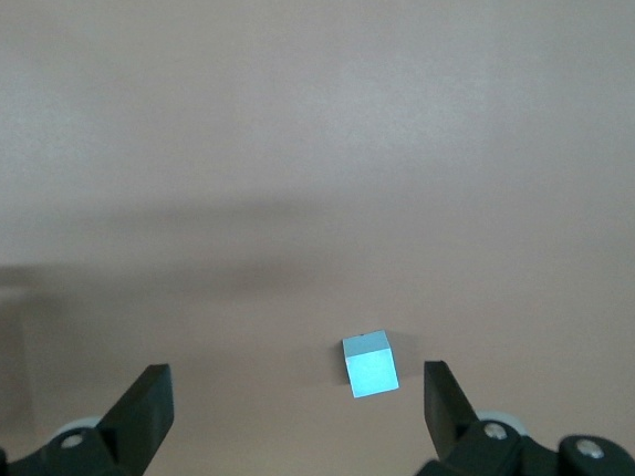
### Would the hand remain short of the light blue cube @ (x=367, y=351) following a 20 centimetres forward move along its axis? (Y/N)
Y

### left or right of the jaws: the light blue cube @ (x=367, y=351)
right

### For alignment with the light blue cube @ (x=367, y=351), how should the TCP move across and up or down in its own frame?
right 6.7 centimetres; down 17.0 centimetres

